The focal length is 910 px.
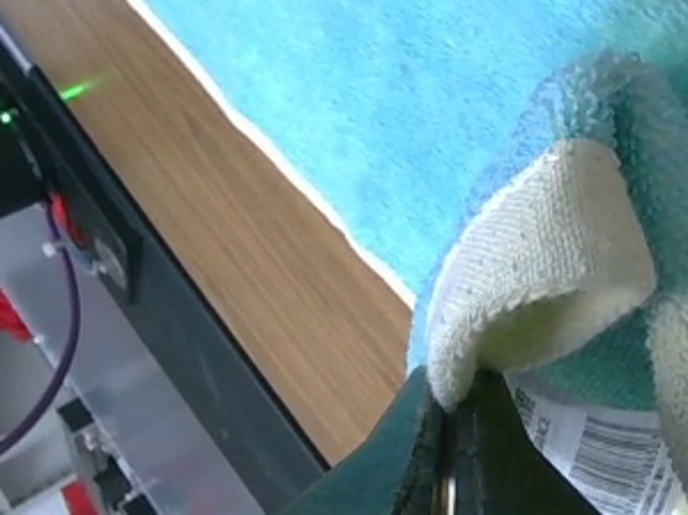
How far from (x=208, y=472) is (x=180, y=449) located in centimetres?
4.1

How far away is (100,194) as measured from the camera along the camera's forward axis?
1.538 ft

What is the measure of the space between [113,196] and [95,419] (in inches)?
19.82

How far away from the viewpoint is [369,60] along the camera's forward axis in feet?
0.63

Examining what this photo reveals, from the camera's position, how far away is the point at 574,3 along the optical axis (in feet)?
0.45

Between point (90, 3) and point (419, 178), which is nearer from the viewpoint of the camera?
point (419, 178)

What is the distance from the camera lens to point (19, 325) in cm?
232.7

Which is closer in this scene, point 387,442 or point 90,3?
point 387,442

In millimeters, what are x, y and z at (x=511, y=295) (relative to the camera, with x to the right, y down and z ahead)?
(22, 5, 118)

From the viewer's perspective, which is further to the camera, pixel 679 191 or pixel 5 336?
pixel 5 336

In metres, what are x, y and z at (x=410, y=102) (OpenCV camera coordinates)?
(0.014, -0.032, 0.188)

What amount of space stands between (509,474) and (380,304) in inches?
6.84

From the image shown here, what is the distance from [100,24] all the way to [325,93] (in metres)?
0.17

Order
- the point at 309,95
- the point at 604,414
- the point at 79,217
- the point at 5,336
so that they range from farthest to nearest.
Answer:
1. the point at 5,336
2. the point at 79,217
3. the point at 309,95
4. the point at 604,414

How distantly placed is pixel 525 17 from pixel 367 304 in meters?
0.14

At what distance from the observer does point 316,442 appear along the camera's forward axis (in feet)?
1.27

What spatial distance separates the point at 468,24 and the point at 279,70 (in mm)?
79

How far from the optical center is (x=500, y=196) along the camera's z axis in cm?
12.0

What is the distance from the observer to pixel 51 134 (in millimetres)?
479

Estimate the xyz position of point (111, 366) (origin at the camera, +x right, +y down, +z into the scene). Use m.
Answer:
(-0.164, 0.079, 0.687)

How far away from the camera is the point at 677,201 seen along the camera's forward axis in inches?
4.68

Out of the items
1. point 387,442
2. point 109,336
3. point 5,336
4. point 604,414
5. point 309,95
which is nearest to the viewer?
point 387,442

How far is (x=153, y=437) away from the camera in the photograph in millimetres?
702
